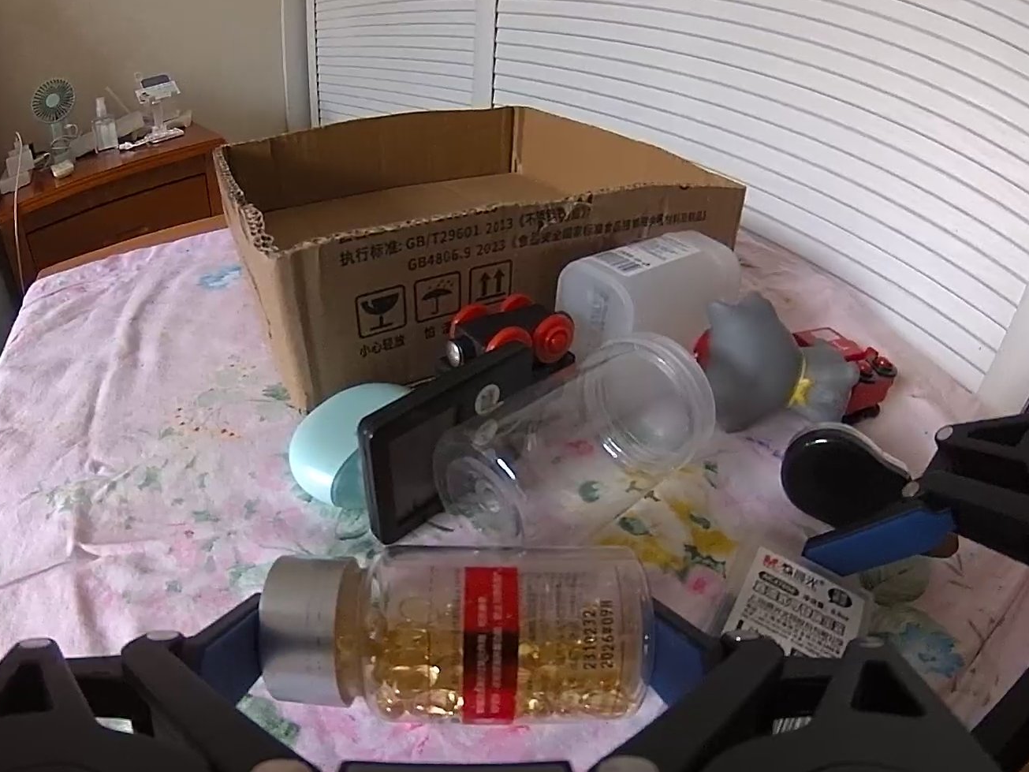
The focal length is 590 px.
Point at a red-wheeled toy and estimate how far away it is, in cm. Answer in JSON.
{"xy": [481, 330], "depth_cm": 20.8}
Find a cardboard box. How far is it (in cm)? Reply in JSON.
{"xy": [432, 233], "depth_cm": 20.5}
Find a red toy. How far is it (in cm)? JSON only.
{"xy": [879, 372], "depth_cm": 23.2}
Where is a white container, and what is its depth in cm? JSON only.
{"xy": [660, 283], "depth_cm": 21.5}
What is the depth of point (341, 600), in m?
0.130
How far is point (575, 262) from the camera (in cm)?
22.0
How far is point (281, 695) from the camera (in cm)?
13.1
